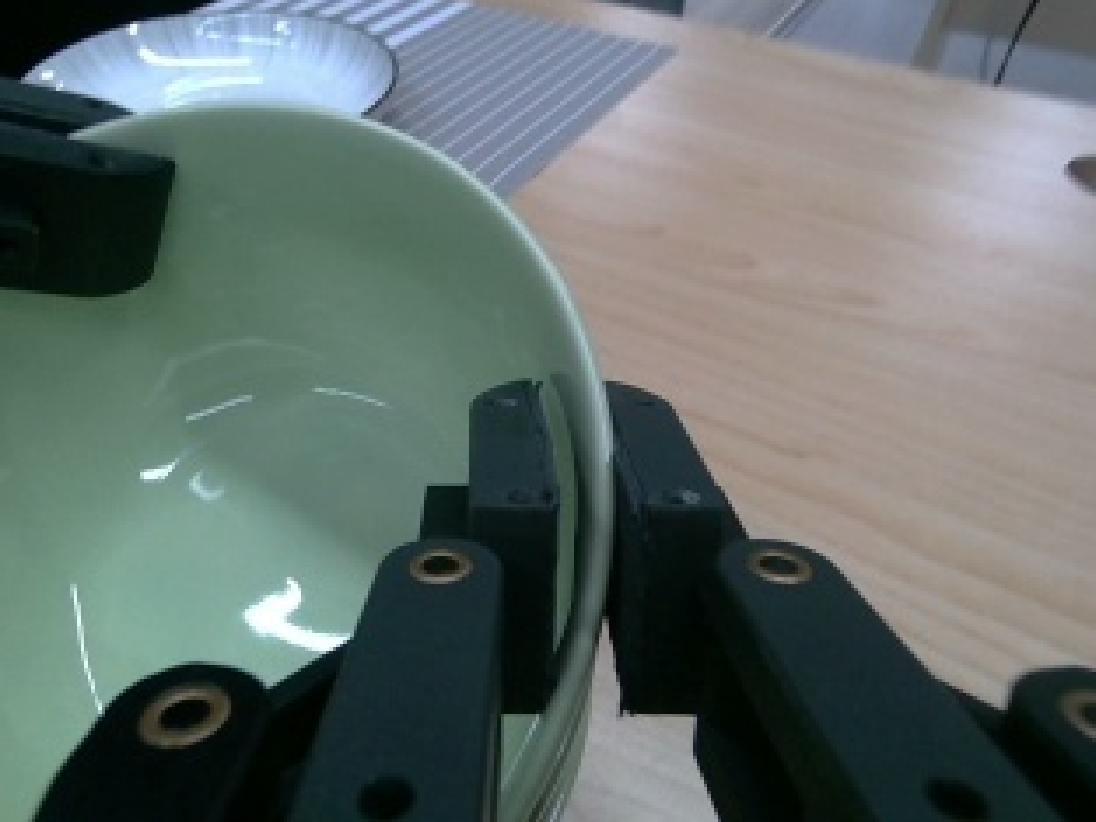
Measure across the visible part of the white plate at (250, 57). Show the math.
True size ≈ 17.4 cm
Opposite edges: (51, 58), (394, 64)
Size in pixels = √((394 - 51)² + (64 - 58)²) = 343 px
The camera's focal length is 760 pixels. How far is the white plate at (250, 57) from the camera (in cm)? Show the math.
Distance = focal length × true size / size in pixels = 760 × 17.4 / 343 = 38.6 cm
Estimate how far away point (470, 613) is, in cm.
6.2
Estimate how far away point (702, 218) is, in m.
0.338
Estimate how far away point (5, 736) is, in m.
0.113
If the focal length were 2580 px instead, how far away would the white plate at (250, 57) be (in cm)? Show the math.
Distance = focal length × true size / size in pixels = 2580 × 17.4 / 343 = 130.9 cm
